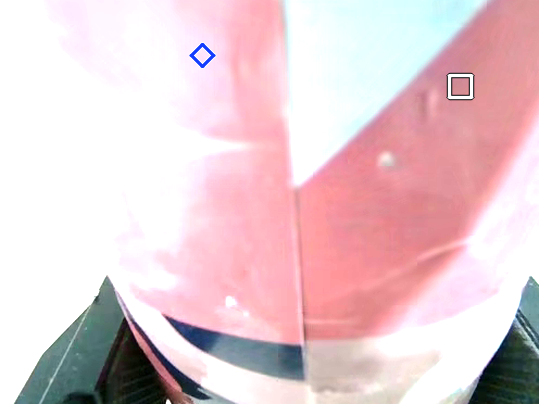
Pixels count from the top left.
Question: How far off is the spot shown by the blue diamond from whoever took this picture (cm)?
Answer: 4.2 cm

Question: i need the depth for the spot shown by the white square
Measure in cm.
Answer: 4.3 cm

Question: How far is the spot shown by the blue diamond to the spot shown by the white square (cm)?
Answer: 2.6 cm

